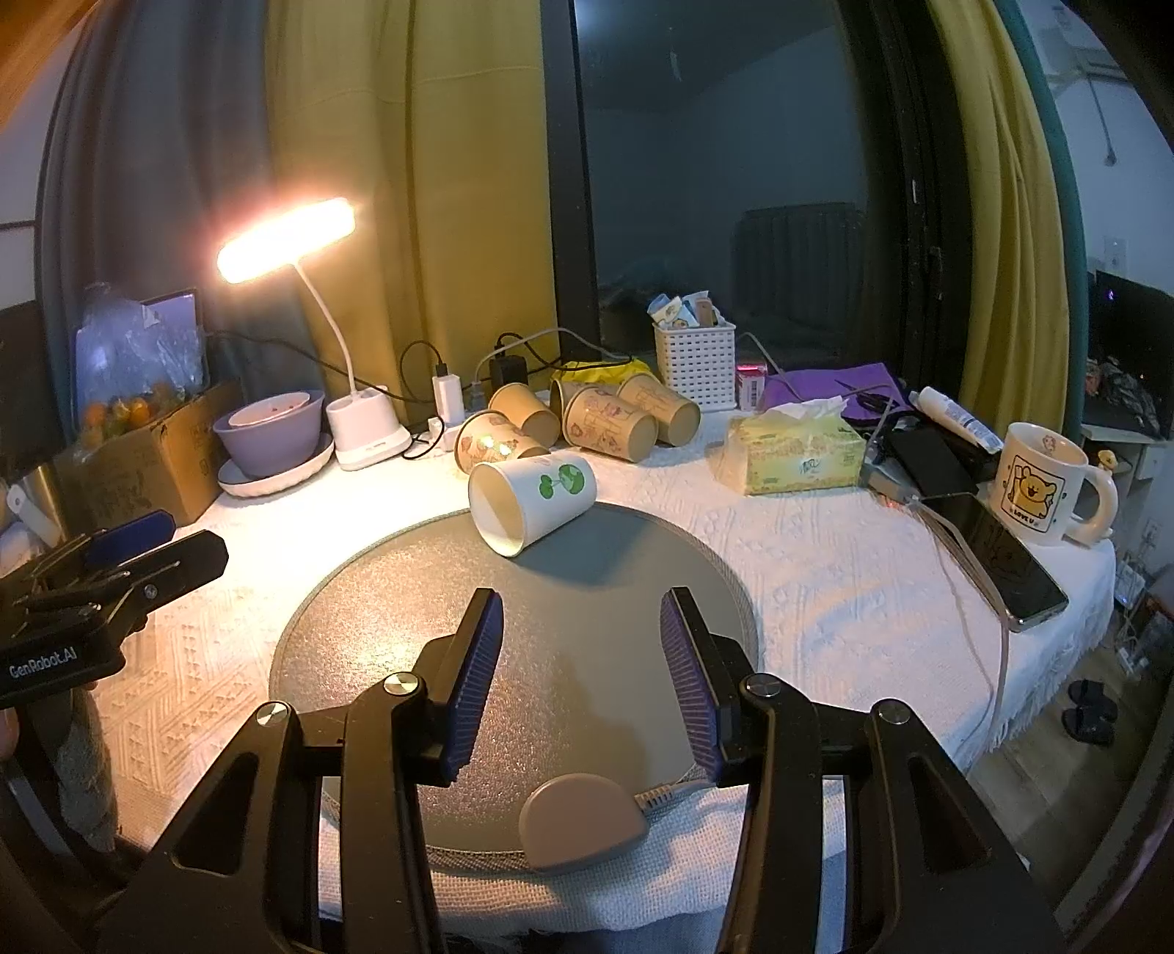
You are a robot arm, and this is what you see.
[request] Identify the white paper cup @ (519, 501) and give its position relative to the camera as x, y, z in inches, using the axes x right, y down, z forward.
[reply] (-1.7, 0.5, 12.5)
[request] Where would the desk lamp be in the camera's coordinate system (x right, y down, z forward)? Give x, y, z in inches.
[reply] (-11.0, -2.6, 21.7)
